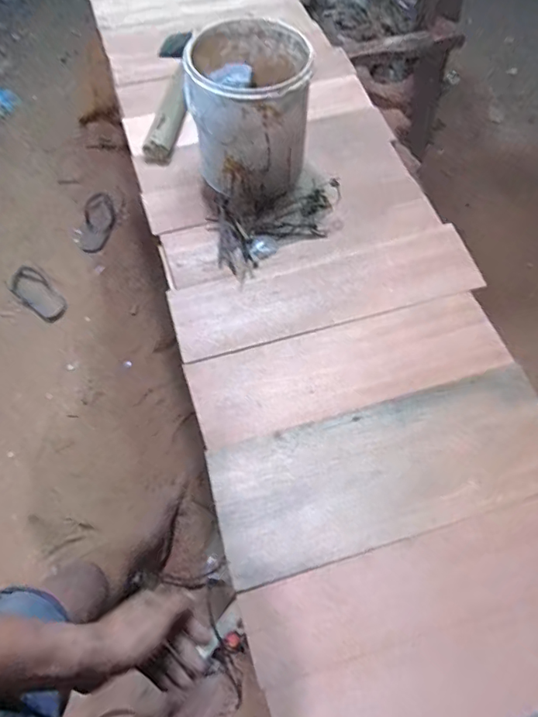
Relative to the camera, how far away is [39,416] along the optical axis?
152.1 cm

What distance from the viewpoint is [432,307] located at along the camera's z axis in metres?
0.73

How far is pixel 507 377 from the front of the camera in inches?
26.50

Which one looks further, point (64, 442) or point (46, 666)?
point (64, 442)

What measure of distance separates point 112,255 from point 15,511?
2.826ft

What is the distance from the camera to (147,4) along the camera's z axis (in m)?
1.09

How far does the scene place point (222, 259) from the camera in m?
0.77

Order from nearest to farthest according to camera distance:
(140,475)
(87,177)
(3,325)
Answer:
(140,475) → (3,325) → (87,177)

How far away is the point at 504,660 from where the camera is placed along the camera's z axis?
52.4 centimetres

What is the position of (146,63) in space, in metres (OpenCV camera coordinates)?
(-0.253, -0.607, 1.028)

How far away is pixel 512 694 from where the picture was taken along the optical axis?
51.2cm

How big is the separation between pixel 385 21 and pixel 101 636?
2.73 meters

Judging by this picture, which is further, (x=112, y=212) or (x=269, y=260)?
(x=112, y=212)

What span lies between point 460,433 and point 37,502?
120.5 cm

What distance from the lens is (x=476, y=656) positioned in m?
0.53

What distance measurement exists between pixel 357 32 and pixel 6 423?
85.44 inches

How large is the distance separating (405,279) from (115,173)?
146.9cm

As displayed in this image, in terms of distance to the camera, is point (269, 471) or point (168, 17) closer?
point (269, 471)

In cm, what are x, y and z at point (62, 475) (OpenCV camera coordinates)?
(-58.8, 33.4, 142.3)

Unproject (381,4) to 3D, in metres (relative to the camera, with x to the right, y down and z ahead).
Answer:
(0.542, -1.703, 2.399)

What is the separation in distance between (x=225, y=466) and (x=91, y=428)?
986 mm

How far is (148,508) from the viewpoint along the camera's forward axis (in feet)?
4.43

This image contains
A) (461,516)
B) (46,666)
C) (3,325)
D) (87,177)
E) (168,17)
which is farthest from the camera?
(87,177)
